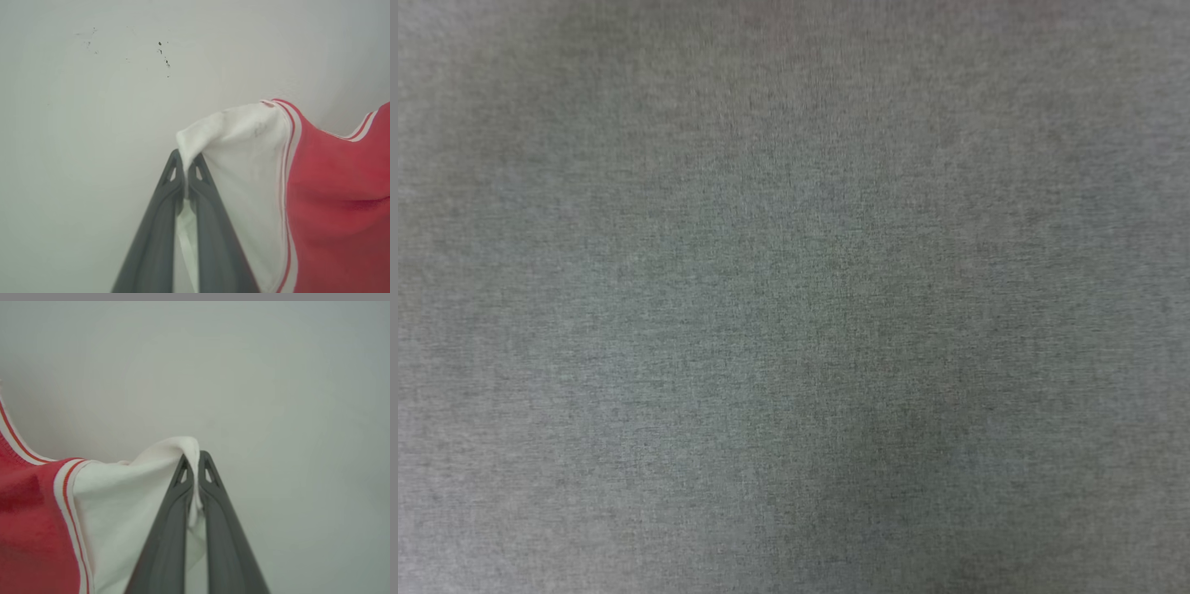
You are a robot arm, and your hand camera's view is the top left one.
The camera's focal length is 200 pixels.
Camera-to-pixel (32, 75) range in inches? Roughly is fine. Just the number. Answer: 9
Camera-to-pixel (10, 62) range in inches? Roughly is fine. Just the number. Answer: 9
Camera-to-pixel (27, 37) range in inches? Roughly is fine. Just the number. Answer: 9
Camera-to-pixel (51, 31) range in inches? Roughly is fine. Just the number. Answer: 9
